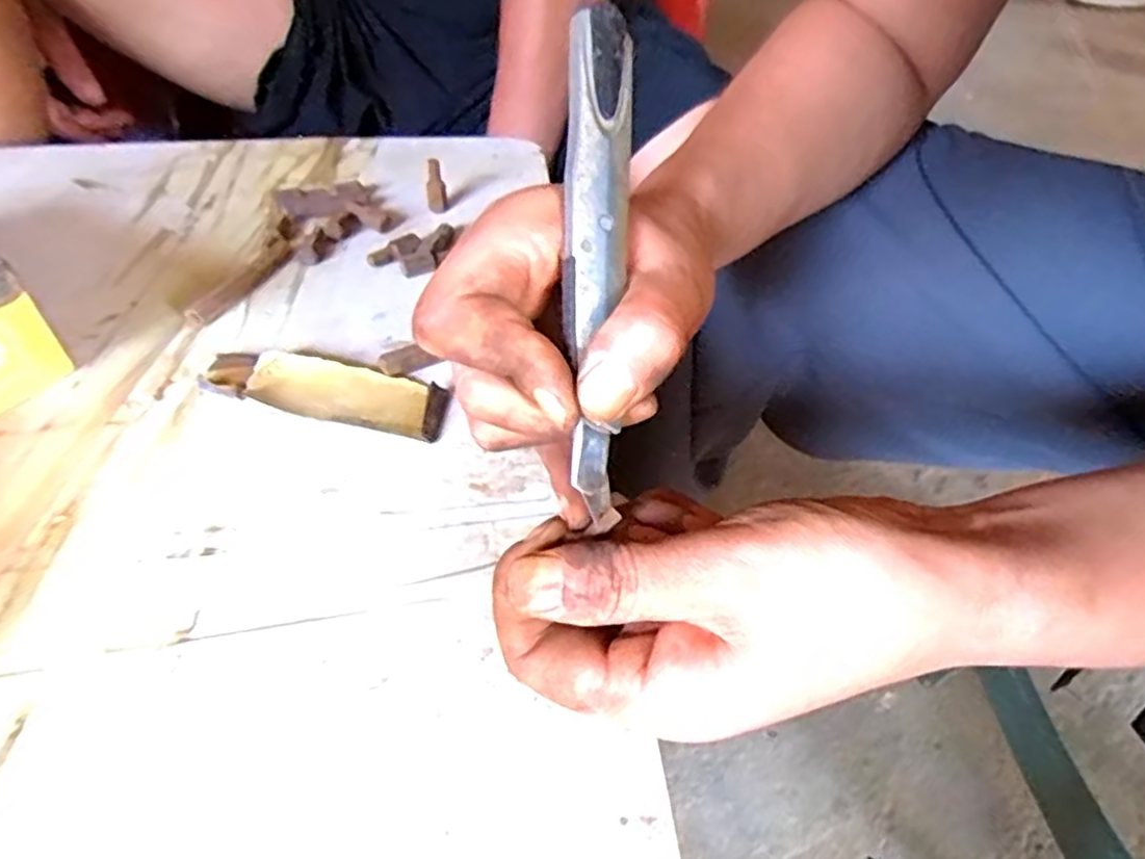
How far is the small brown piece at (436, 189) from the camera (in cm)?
41.1
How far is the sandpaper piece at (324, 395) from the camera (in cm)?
29.7
